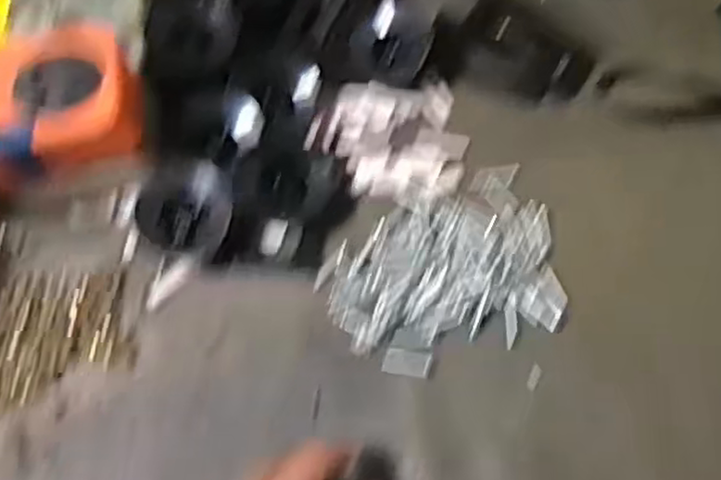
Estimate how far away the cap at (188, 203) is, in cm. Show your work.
Edges: (133, 208), (232, 208)
Physical size ≈ 5.0 cm
Apparent size = 232 - 133 = 99 px
Focal length ≈ 680 px
Distance = focal length · physical size / apparent size = 680 · 5.0 / 99 = 34.3 cm
